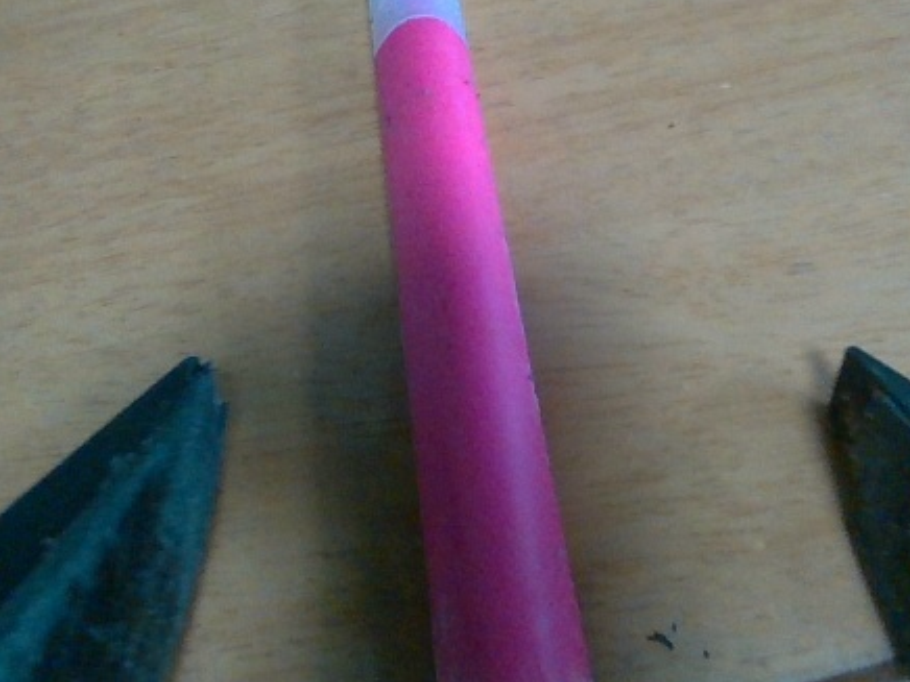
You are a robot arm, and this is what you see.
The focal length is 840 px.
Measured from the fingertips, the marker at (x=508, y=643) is 3.3 cm away.
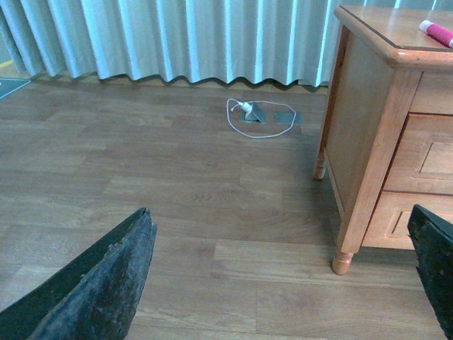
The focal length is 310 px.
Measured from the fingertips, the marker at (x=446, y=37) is 44.7 cm away.
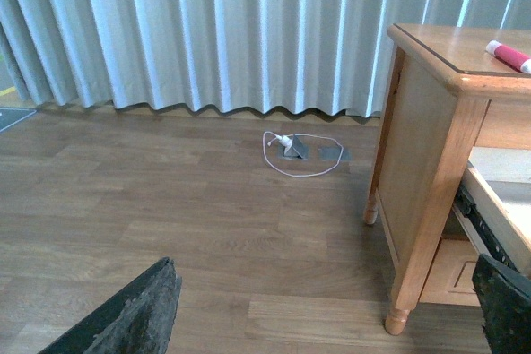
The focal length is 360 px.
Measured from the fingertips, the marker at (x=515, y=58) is 44.7 cm away.
